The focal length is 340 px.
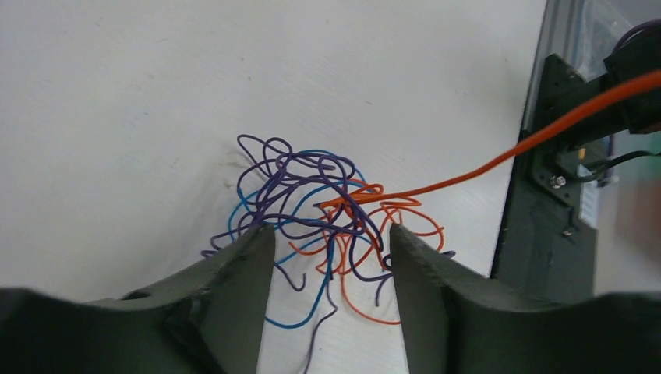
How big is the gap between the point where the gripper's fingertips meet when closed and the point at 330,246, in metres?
0.095

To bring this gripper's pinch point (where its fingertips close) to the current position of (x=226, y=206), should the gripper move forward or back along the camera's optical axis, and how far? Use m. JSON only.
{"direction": "forward", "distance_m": 0.080}

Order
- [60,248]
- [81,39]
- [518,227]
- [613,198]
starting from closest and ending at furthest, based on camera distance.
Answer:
1. [60,248]
2. [81,39]
3. [518,227]
4. [613,198]

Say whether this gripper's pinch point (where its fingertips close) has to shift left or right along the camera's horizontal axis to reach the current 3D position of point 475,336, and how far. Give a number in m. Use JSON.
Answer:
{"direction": "right", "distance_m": 0.027}

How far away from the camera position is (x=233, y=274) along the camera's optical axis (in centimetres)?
9.1

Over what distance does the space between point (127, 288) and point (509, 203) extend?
0.333 meters

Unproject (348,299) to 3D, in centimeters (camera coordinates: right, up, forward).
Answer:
(1.3, -7.9, 24.7)

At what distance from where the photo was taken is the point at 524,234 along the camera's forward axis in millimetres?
335

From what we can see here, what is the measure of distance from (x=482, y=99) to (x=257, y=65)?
0.237 m

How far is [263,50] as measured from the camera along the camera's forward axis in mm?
269

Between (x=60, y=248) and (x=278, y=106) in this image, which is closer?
(x=60, y=248)

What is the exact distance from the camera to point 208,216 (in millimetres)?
223

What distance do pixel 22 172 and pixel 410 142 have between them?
272 mm

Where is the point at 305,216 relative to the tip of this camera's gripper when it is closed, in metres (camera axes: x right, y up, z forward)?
(-0.017, -0.001, 0.100)

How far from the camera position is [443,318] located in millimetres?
76

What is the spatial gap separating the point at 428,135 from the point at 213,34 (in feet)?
0.656

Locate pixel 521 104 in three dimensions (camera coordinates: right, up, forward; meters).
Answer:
(0.219, 0.098, 0.382)

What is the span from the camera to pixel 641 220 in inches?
16.99

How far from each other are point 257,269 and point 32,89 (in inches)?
7.65

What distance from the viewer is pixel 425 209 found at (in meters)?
0.294

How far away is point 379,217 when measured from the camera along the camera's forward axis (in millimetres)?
273

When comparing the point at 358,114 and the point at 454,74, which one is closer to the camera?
the point at 358,114

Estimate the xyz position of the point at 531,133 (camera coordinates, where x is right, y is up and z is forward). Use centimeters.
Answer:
(22.7, 6.4, 37.6)

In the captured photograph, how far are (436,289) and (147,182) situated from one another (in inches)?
7.69

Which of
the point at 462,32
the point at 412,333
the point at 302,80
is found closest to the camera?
the point at 412,333

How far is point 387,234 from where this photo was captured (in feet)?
0.894

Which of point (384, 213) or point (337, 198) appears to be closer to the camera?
point (337, 198)
